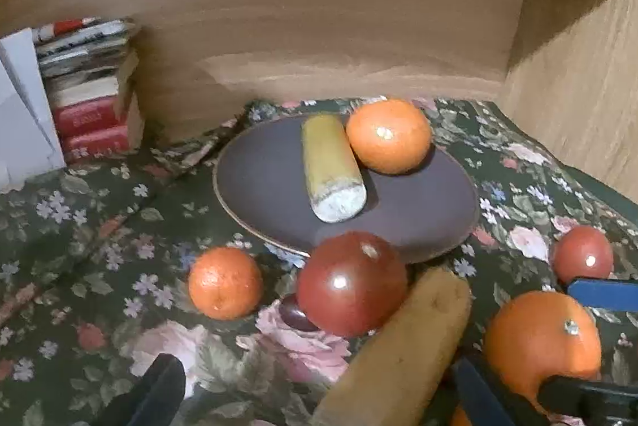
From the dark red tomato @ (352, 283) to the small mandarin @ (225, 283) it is 0.061 meters.
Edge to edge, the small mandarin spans 0.037 meters.
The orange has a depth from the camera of 0.241 meters.
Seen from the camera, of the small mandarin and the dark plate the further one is the dark plate.
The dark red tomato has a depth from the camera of 0.137 meters.
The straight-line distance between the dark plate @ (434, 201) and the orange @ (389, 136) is 0.060 meters.
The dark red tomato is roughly 0.049 meters across.
